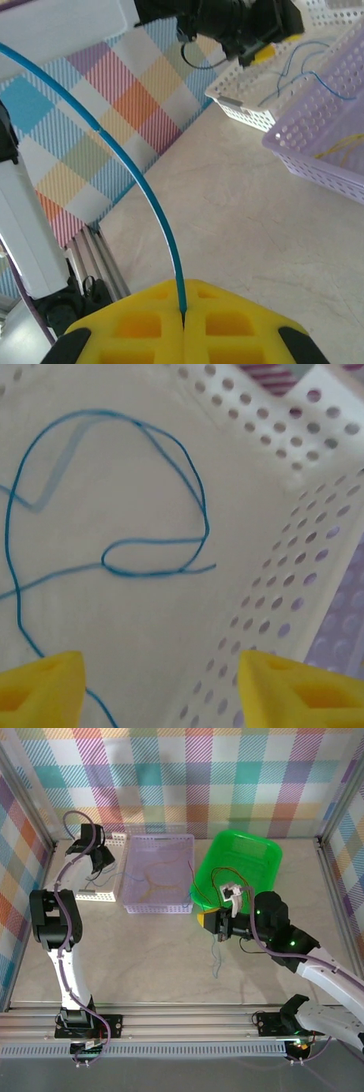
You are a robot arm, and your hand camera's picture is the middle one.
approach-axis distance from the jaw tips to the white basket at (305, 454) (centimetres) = 14.7
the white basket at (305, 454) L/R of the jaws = right
